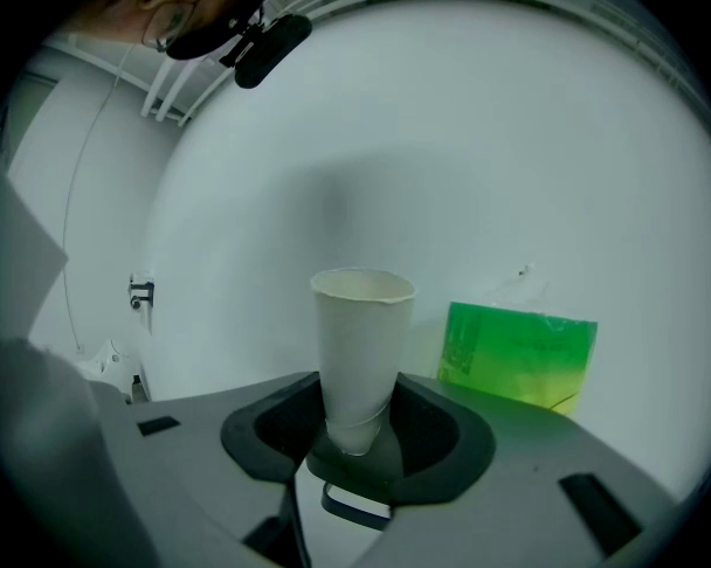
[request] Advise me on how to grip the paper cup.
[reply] Gently, to avoid crushing it.
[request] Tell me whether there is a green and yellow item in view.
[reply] Yes, there is.
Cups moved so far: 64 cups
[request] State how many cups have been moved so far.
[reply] 64 cups
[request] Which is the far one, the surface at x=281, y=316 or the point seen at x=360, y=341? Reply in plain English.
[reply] The surface at x=281, y=316 is the more distant one.
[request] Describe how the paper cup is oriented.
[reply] The cup is upright with its rim facing up.
